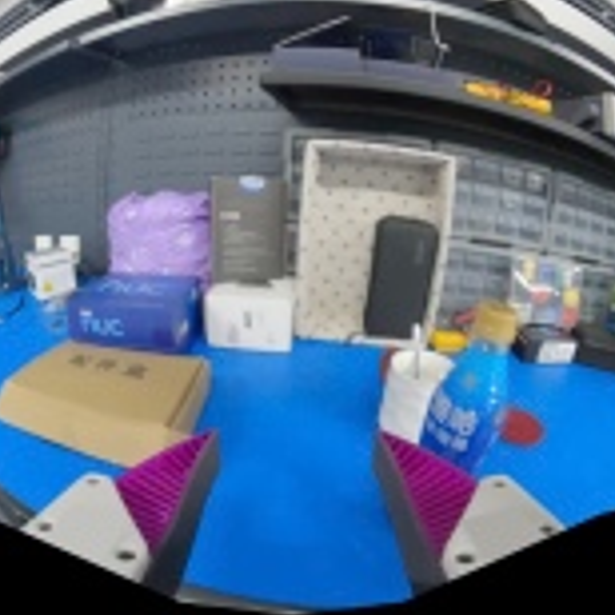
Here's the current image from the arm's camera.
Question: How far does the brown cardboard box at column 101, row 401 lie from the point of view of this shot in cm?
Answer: From where the picture was taken, the brown cardboard box at column 101, row 401 is about 31.3 cm away.

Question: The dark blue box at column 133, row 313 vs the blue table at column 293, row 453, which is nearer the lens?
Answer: Between the dark blue box at column 133, row 313 and the blue table at column 293, row 453, the one that comes first in depth is the blue table.

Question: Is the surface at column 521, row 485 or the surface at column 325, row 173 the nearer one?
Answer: From the camera's viewpoint, the closer of the surface at column 521, row 485 and the surface at column 325, row 173 is the surface at column 521, row 485.

